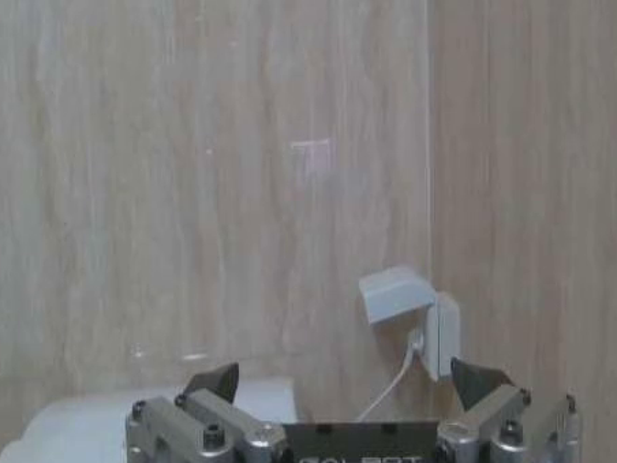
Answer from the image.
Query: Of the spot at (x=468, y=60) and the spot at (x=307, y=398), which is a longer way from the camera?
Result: The spot at (x=307, y=398).
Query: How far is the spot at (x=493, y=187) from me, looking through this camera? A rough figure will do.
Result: 0.63 metres.
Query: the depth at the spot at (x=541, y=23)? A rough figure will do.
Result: 0.50 metres.
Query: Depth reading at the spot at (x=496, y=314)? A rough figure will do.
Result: 0.62 metres.
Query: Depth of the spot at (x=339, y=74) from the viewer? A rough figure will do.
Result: 0.83 metres.
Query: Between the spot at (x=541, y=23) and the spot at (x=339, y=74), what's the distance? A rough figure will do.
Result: 0.39 metres.
